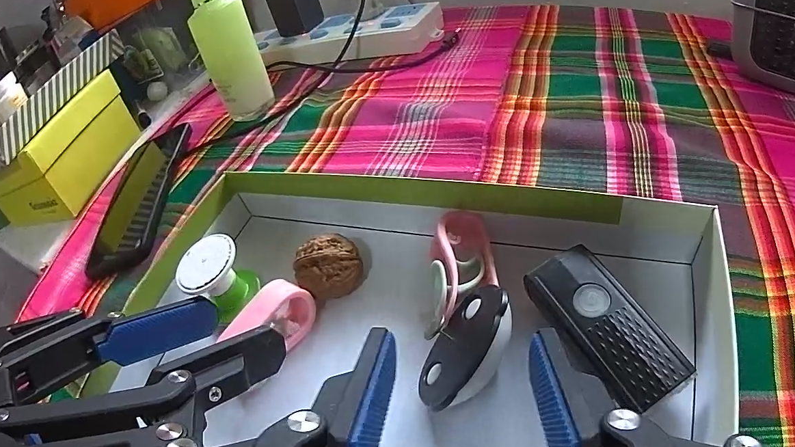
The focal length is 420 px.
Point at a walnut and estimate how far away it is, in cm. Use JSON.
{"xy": [326, 262], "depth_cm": 16.8}
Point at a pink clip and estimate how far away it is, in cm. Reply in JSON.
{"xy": [281, 305], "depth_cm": 15.5}
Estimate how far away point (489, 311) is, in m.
0.129
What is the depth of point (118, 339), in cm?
12.0
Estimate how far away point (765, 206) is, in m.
0.173
